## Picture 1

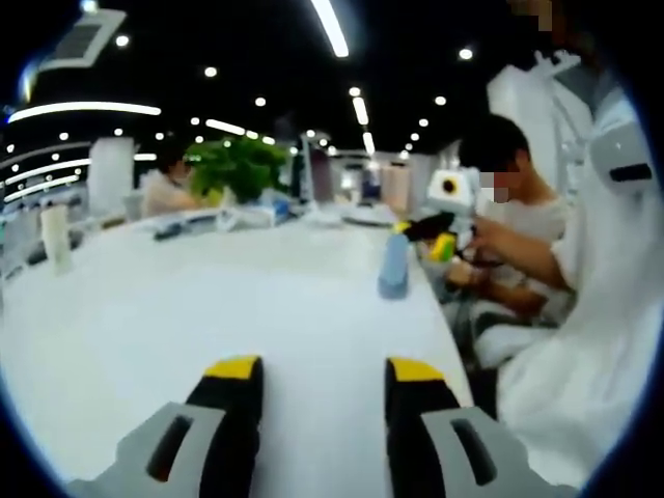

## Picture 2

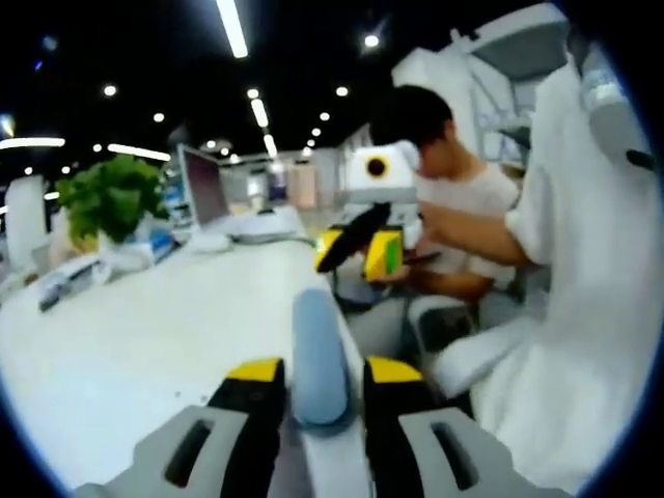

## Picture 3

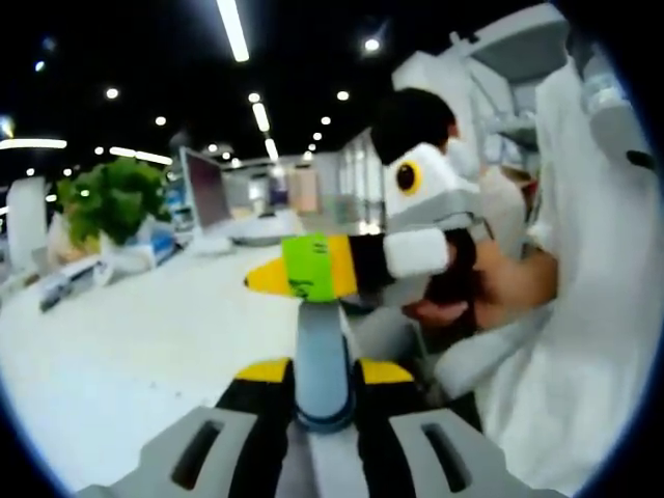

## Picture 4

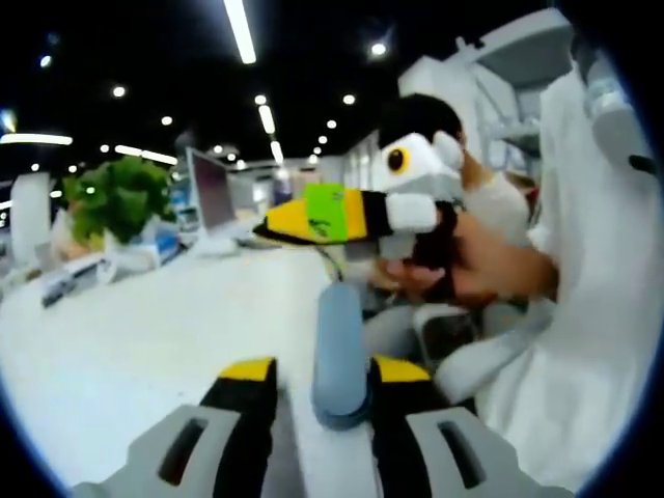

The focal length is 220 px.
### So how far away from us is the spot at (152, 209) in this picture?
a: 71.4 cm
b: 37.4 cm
b

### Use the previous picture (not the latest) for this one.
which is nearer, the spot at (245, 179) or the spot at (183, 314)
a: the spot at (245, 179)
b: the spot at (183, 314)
b

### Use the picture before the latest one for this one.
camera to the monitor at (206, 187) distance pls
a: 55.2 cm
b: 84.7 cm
a

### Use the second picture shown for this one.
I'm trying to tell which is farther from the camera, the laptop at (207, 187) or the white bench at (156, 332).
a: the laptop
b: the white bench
a

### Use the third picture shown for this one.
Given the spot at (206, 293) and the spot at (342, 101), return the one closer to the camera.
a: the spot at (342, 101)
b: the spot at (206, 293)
b

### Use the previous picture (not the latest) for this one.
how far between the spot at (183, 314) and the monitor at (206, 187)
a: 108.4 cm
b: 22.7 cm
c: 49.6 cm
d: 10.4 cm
c

